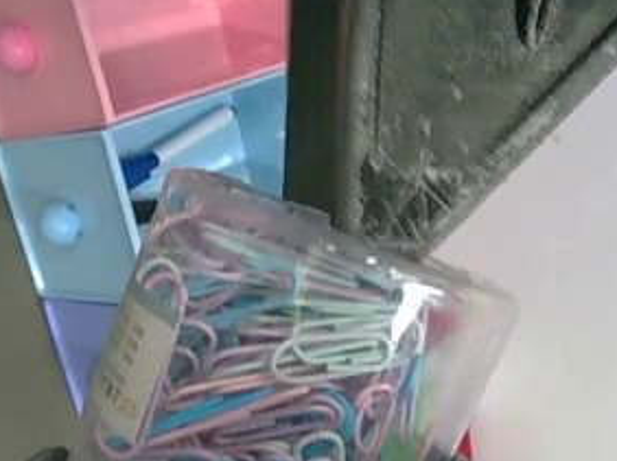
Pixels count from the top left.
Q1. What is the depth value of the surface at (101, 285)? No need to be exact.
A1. 37 cm

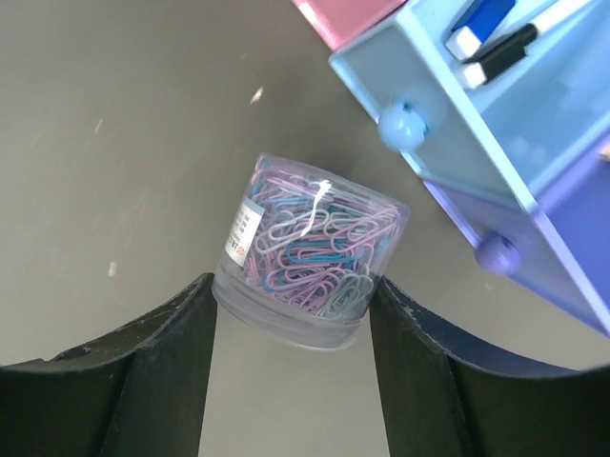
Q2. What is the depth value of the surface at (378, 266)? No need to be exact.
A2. 12 cm

